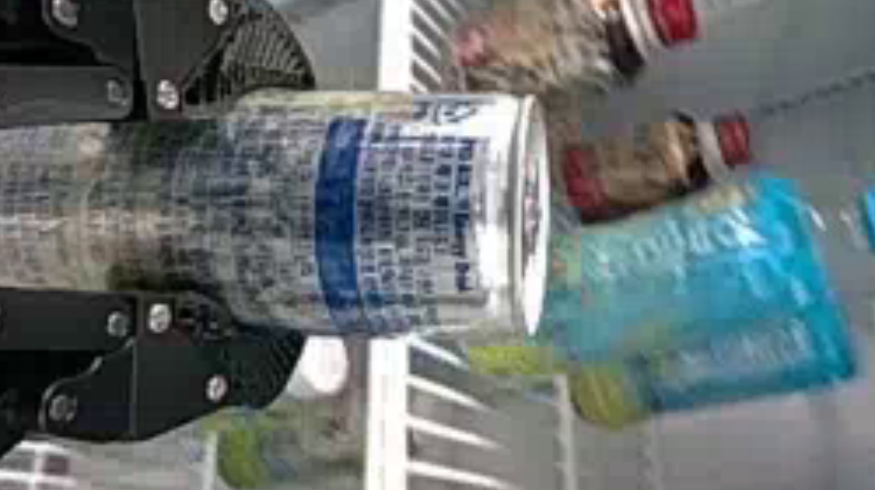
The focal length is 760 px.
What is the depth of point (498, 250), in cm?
15.0
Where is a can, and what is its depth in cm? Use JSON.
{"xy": [334, 208], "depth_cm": 15.0}
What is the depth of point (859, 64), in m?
0.59
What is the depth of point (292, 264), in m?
0.15
